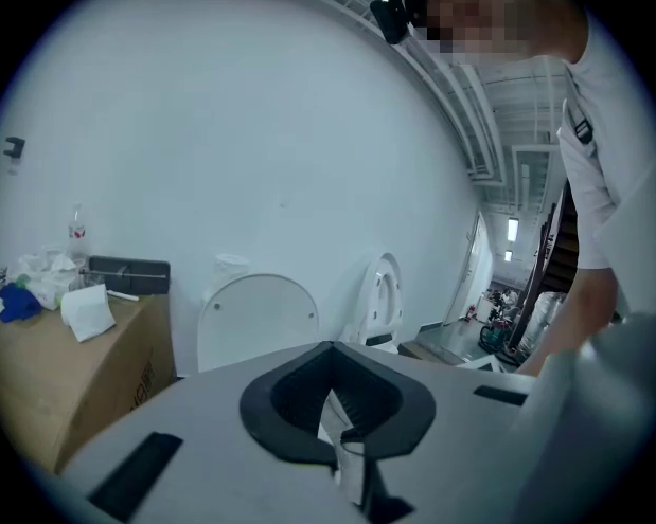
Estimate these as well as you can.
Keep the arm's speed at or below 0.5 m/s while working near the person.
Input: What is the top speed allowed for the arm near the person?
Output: The arm may move at up to 0.5 m/s near the person.
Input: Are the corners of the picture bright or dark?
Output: Dark, nearly black.
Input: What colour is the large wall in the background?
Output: The wall is white, with a slight bluish tint.
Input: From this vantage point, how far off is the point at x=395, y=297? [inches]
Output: 38.9 inches
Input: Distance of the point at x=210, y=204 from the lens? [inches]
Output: 20.3 inches
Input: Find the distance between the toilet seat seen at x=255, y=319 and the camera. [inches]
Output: 16.2 inches
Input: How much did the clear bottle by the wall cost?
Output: Can't tell from a photo.
